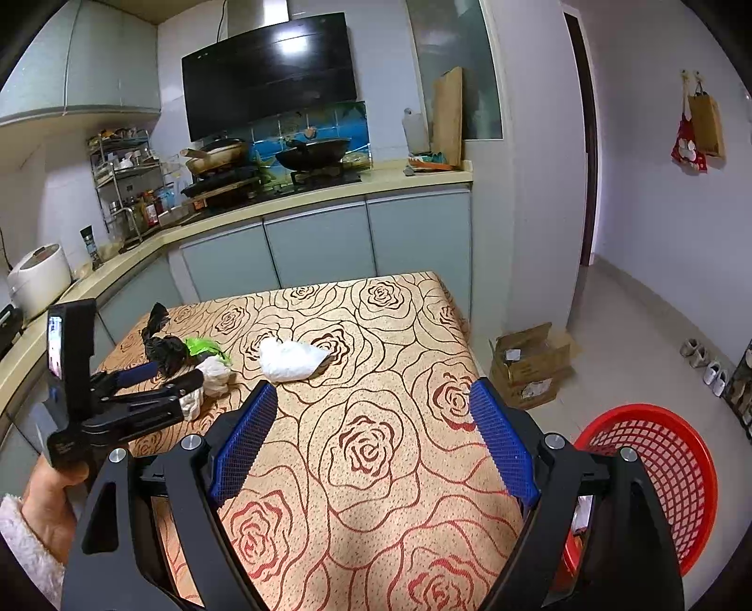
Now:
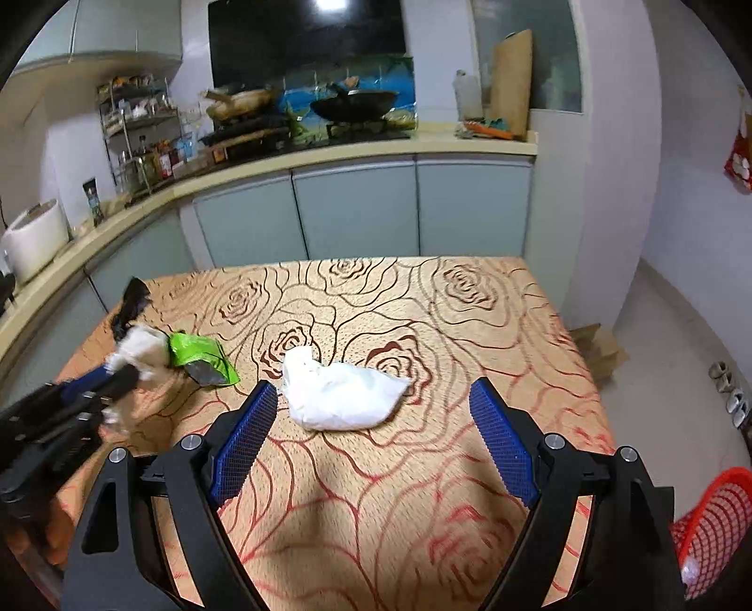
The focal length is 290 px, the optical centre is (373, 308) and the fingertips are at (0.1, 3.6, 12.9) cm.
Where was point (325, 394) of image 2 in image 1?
[282, 355]
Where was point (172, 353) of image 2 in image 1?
[187, 350]
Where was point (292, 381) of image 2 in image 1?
[263, 354]
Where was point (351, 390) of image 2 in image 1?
[297, 353]
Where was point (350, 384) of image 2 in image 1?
[296, 350]
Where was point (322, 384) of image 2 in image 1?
[280, 351]
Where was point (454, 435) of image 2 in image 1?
[359, 379]
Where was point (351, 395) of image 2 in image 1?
[296, 356]
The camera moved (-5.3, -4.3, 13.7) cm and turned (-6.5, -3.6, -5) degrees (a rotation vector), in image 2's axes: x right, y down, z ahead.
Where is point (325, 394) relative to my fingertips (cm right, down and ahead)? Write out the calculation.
Same point in image 1: (282, 355)
Lens distortion: small
Corrected for the turn = (282, 355) rotated by (6.5, 3.6, 5) degrees = (300, 314)
Disparity in y = 314 - 394 = -80 px
Pixels from centre = 314 - 308 = 6 px
Depth = (focal length × move down - pixels from centre × move ahead) / disparity = (290 × (-4.3) - 6 × 13.7) / (-80) = (-1247 - 82.2) / (-80) = -1329.2 / (-80) = 16.6 cm
Right of the camera ≈ -2.9 cm
Down from the camera ≈ 5.1 cm
From the fingertips = (right, down, depth) - fingertips = (-2.9, 5.1, 16.6) - (0.1, 3.6, 12.9) = (-3.0, 1.5, 3.7) cm
Would closing now pinch that exact spot? no
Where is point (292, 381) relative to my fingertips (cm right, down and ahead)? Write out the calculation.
Same point in image 1: (263, 354)
Lens distortion: small
Corrected for the turn = (263, 354) rotated by (6.5, 3.6, 5) degrees = (282, 311)
Disparity in y = 311 - 381 = -70 px
Pixels from centre = 311 - 308 = 3 px
Depth = (focal length × move down - pixels from centre × move ahead) / disparity = (290 × (-4.3) - 3 × 13.7) / (-70) = (-1247 - 41.1) / (-70) = -1288.1 / (-70) = 18.4 cm
Right of the camera ≈ -5.4 cm
Down from the camera ≈ 4.9 cm
From the fingertips = (right, down, depth) - fingertips = (-5.4, 4.9, 18.4) - (0.1, 3.6, 12.9) = (-5.5, 1.3, 5.5) cm
Would closing now pinch that exact spot? no
